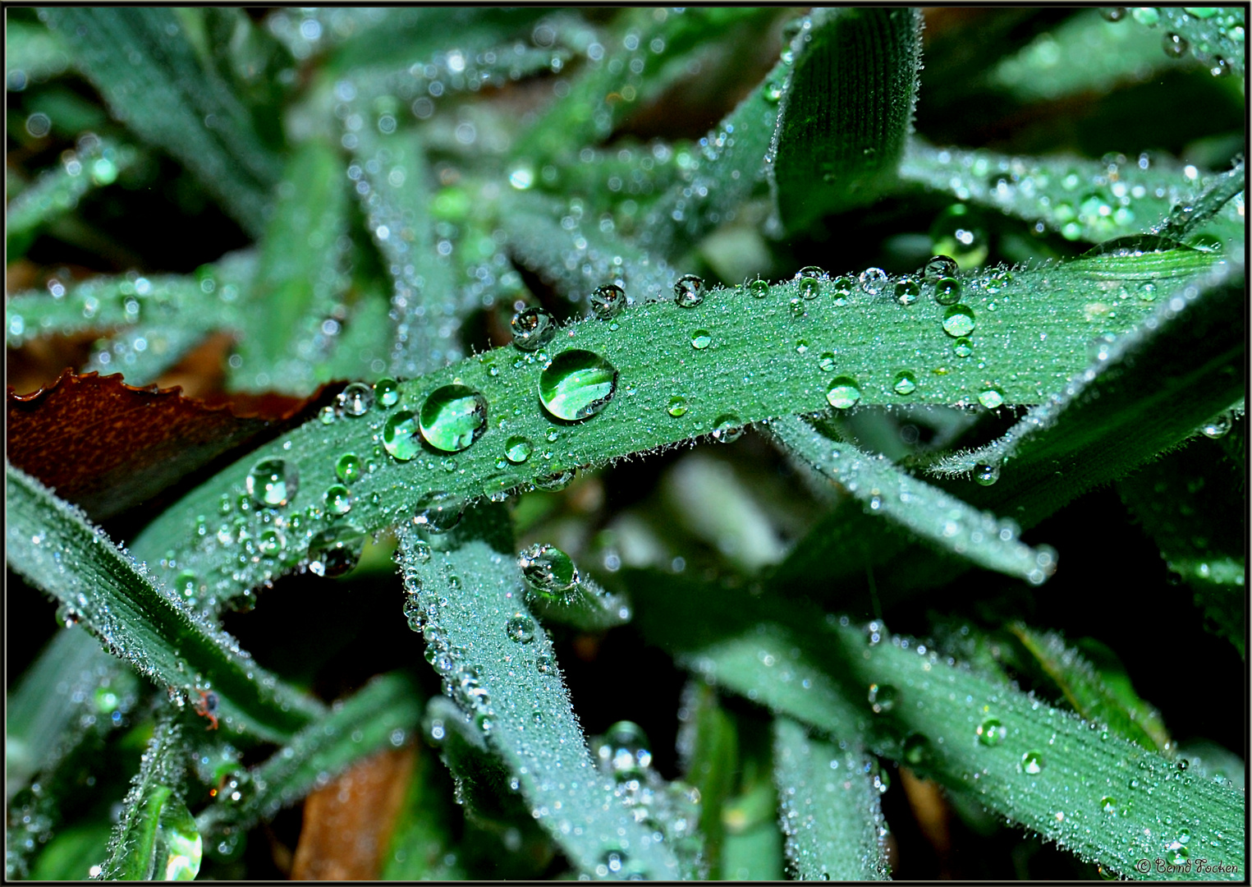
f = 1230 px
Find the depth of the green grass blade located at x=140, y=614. approximately 4.7 cm
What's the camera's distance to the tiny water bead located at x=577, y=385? approximately 4.6 cm
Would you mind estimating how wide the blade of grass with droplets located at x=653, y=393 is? approximately 0.5 cm
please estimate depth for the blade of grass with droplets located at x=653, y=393 approximately 4.6 cm
